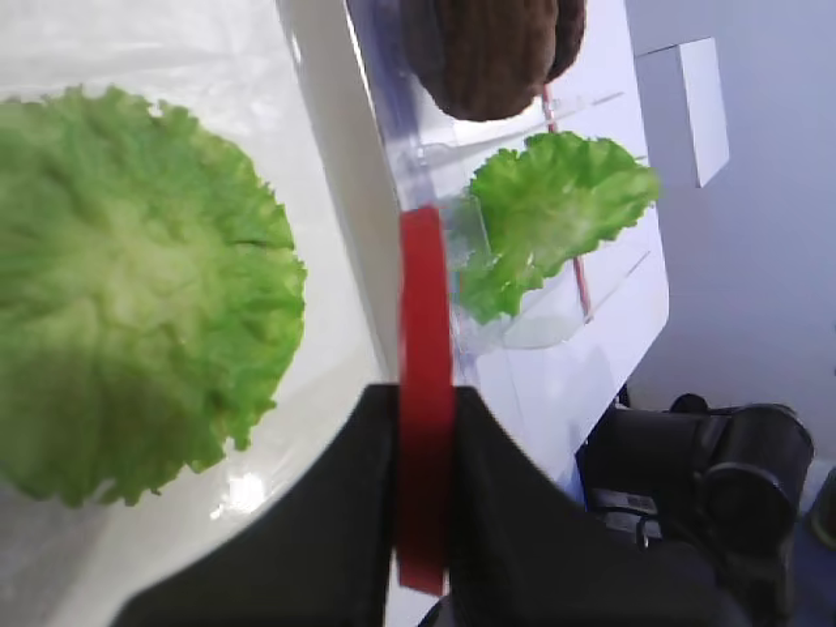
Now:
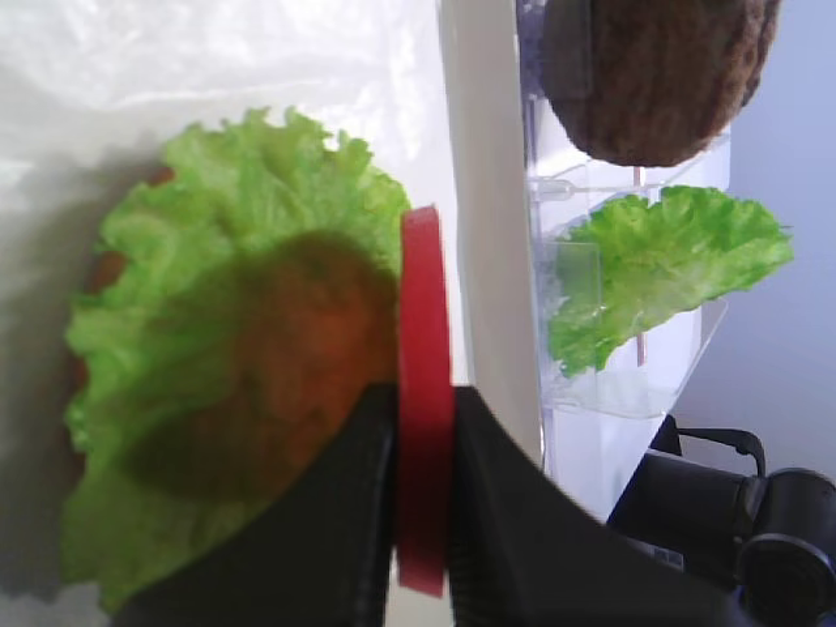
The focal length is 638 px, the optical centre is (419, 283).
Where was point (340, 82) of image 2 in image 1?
[182, 70]
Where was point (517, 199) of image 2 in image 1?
[376, 157]
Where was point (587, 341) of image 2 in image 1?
[492, 287]
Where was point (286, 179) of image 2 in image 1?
[112, 139]
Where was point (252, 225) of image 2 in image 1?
[82, 174]
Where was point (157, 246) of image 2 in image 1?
out of view
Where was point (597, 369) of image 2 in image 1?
[511, 313]
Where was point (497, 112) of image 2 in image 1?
[344, 85]
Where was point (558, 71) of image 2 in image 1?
[417, 48]
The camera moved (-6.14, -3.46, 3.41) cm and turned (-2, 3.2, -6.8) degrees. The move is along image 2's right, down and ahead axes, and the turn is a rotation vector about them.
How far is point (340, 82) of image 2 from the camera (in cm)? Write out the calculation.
Same point in image 1: (182, 70)
Lens distortion: small
Corrected for the turn = (182, 70) rotated by (2, -3.2, 6.8) degrees = (167, 10)
Shift in x = 167 - 340 = -173 px
Pixels from centre = 167 - 419 = -252 px
Depth = (focal length × move right - pixels from centre × move ahead) / shift = (638 × (-6.14) - (-252) × 3.41) / (-173) = (-3917.32 - (-859.32)) / (-173) = -3058 / (-173) = 17.7 cm
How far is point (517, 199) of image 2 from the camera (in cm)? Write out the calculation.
Same point in image 1: (376, 157)
Lens distortion: small
Corrected for the turn = (376, 157) rotated by (2, -3.2, 6.8) degrees = (356, 127)
Shift in x = 356 - 517 = -161 px
Pixels from centre = 356 - 419 = -63 px
Depth = (focal length × move right - pixels from centre × move ahead) / shift = (638 × (-6.14) - (-63) × 3.41) / (-161) = (-3917.32 - (-214.83)) / (-161) = -3702.49 / (-161) = 23.0 cm
